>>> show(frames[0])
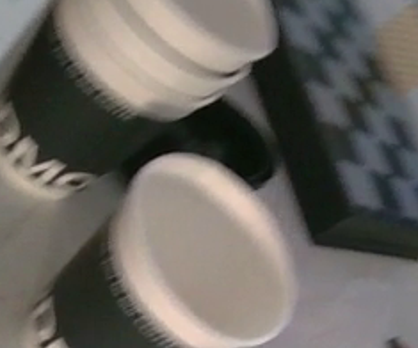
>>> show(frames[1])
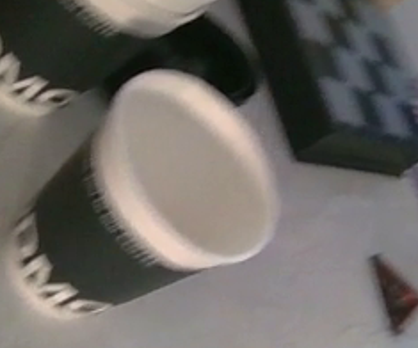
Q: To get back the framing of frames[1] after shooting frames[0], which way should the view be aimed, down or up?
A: down
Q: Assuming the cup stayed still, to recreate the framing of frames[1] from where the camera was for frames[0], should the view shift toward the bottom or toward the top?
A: toward the bottom
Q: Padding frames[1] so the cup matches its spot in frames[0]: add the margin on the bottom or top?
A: top
